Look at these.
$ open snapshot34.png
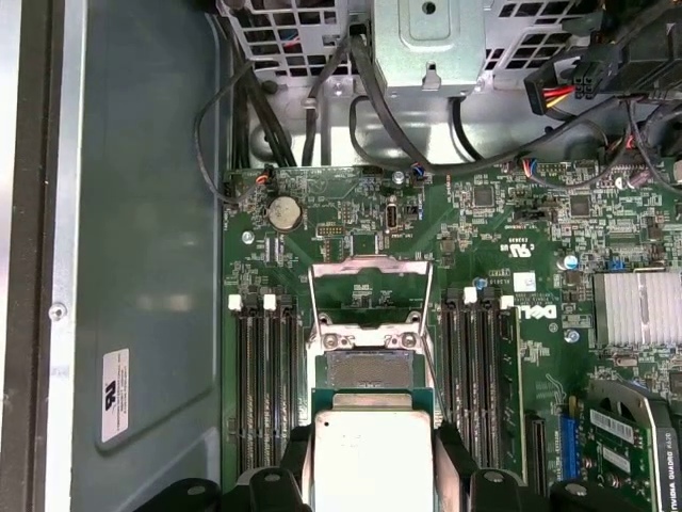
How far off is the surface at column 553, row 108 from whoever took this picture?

In camera coordinates, the surface at column 553, row 108 has a depth of 24 centimetres.

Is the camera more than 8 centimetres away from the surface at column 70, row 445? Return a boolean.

true

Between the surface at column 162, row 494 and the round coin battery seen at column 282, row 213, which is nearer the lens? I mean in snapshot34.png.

Weighing the round coin battery seen at column 282, row 213 against the surface at column 162, row 494 for camera distance, the nearer is the surface at column 162, row 494.

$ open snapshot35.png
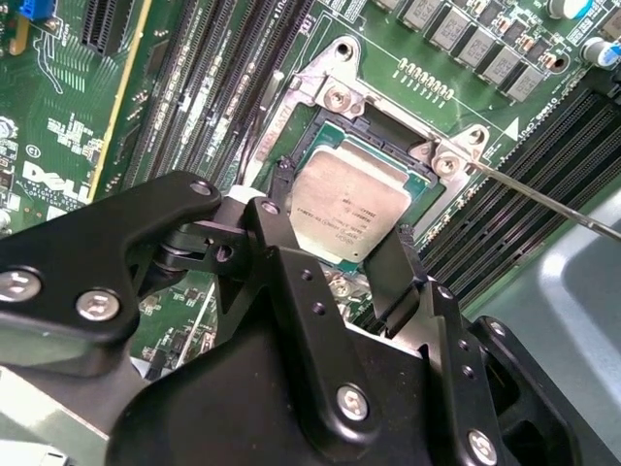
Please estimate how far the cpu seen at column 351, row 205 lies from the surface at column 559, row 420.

The real-world distance between the cpu seen at column 351, row 205 and the surface at column 559, row 420 is approximately 9 centimetres.

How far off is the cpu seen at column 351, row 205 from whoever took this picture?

Along the camera's viewing axis, the cpu seen at column 351, row 205 is 14 centimetres out.

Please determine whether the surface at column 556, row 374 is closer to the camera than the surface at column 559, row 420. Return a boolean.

false

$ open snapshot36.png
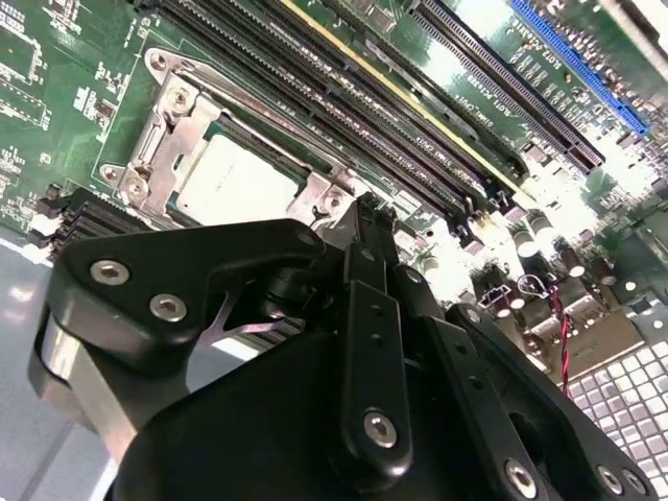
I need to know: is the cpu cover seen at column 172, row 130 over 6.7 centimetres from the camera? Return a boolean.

true

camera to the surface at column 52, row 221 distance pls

The range from the camera to the surface at column 52, row 221 is 17 centimetres.

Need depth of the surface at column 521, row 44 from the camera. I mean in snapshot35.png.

The surface at column 521, row 44 sits 12 centimetres from the camera.

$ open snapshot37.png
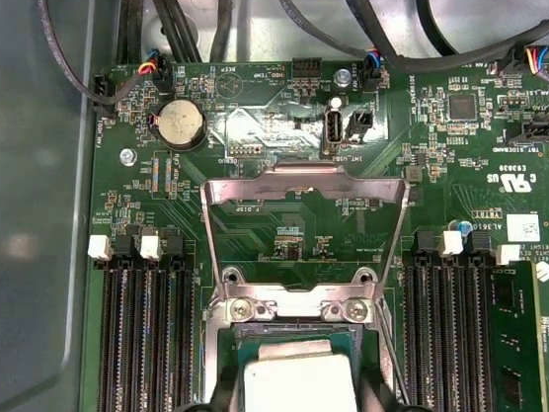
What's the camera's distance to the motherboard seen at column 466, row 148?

The range from the camera to the motherboard seen at column 466, row 148 is 17 centimetres.

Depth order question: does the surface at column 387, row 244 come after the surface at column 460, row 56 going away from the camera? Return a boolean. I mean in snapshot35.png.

true

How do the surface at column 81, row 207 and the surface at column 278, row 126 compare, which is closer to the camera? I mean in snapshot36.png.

Of the surface at column 81, row 207 and the surface at column 278, row 126, the camera is closer to the surface at column 278, row 126.

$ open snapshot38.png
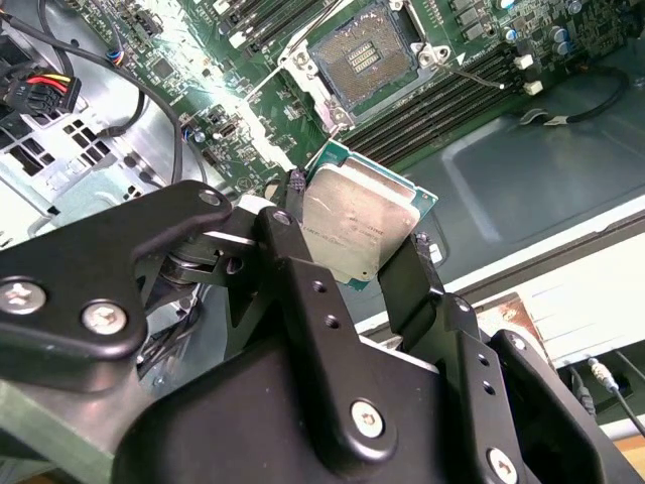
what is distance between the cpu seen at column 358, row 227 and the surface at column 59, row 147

distance from the cpu seen at column 358, row 227 to the surface at column 59, row 147 is roughly 24 centimetres

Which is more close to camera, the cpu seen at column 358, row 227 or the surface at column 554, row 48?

In the depth comparison of the cpu seen at column 358, row 227 and the surface at column 554, row 48, the closer one is the cpu seen at column 358, row 227.

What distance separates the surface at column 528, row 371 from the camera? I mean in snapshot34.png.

The surface at column 528, row 371 sits 25 centimetres from the camera.

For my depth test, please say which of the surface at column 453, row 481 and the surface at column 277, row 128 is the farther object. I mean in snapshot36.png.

When the surface at column 453, row 481 and the surface at column 277, row 128 are compared by camera distance, the farther is the surface at column 277, row 128.

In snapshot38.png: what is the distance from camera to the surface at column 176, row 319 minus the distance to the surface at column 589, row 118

The distance from the camera to the surface at column 176, row 319 exceeds that to the surface at column 589, row 118 by 7 centimetres.

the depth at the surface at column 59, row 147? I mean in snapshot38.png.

Relative to the camera, the surface at column 59, row 147 sits at a depth of 28 centimetres.

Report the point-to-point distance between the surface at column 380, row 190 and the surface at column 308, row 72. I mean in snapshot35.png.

The vector from the surface at column 380, row 190 to the surface at column 308, row 72 has a length of 5 centimetres.

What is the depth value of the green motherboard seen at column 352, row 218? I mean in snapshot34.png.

The z-distance from the camera to the green motherboard seen at column 352, row 218 is 26 centimetres.

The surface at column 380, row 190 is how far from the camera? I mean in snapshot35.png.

The image puts the surface at column 380, row 190 at a depth of 14 centimetres.

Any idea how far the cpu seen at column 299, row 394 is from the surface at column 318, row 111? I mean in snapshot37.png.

The cpu seen at column 299, row 394 and the surface at column 318, row 111 sit about 12 centimetres from each other.

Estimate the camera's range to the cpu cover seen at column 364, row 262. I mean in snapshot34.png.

Measured from the camera, the cpu cover seen at column 364, row 262 is 25 centimetres away.

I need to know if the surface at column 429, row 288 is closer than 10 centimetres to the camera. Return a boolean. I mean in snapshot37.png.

false

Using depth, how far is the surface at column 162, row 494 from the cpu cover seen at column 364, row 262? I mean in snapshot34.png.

A string stretched from the surface at column 162, row 494 to the cpu cover seen at column 364, row 262 would measure 17 centimetres.

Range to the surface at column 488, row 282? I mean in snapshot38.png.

The distance between the lens and the surface at column 488, row 282 is 19 centimetres.

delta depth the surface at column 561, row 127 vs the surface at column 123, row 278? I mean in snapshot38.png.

The surface at column 561, row 127 sits deeper in the scene than the surface at column 123, row 278, by 18 centimetres.

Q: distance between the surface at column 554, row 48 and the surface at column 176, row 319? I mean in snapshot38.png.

The surface at column 554, row 48 and the surface at column 176, row 319 are 33 centimetres apart.

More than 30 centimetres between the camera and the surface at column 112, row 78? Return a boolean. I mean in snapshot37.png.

false

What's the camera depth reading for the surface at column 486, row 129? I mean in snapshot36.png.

The z-distance from the camera to the surface at column 486, row 129 is 15 centimetres.

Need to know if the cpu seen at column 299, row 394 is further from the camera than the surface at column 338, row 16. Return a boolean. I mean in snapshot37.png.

false

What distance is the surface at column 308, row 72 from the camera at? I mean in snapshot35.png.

Looking through the camera, the surface at column 308, row 72 is about 12 centimetres away.

